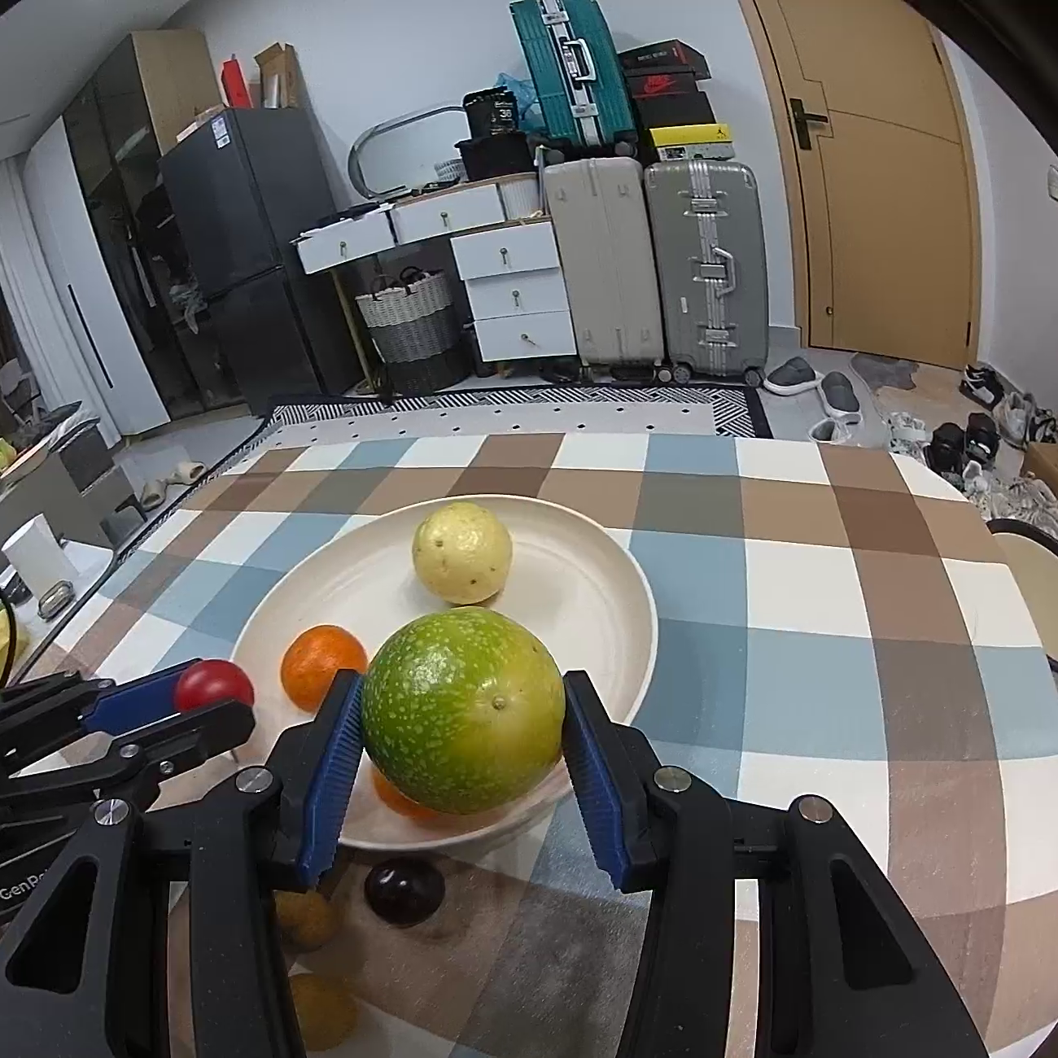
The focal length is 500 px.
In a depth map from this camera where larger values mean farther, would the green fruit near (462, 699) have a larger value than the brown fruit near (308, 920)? no
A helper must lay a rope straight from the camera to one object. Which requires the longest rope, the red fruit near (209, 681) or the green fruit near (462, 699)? the red fruit
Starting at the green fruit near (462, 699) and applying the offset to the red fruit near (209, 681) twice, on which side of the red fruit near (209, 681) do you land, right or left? left
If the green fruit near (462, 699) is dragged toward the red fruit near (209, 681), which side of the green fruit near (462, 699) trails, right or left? right
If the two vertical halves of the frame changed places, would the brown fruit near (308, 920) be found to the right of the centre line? yes
